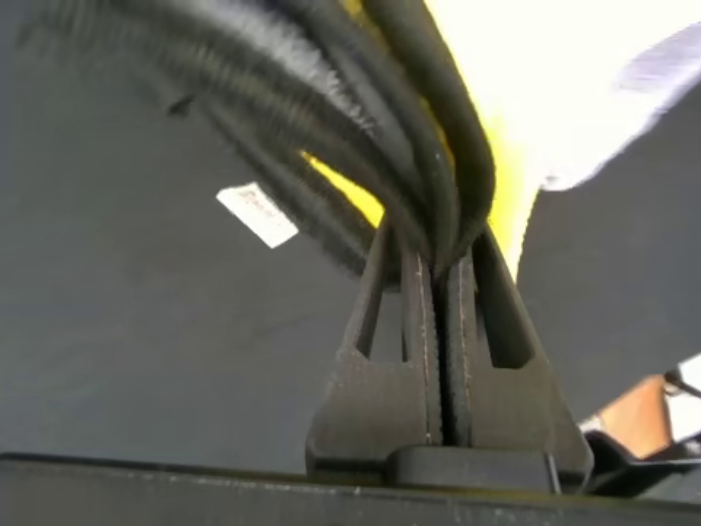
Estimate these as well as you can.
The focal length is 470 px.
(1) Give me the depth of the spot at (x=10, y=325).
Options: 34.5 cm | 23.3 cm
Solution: 23.3 cm
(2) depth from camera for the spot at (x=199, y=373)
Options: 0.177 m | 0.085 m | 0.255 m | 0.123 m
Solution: 0.255 m
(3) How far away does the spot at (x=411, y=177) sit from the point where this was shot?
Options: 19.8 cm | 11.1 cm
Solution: 11.1 cm
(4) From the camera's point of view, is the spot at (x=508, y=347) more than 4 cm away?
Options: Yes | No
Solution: Yes
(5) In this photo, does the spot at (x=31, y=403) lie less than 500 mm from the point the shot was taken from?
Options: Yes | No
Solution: Yes
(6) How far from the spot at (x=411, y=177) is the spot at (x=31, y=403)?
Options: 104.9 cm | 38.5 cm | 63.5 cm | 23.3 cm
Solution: 23.3 cm
